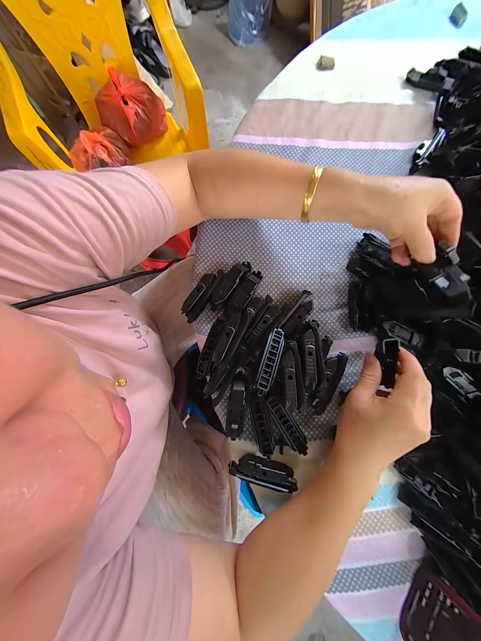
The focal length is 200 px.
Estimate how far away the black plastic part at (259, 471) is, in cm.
23.9
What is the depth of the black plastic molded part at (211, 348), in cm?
25.3
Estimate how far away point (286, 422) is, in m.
0.23
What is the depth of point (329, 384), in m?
0.24
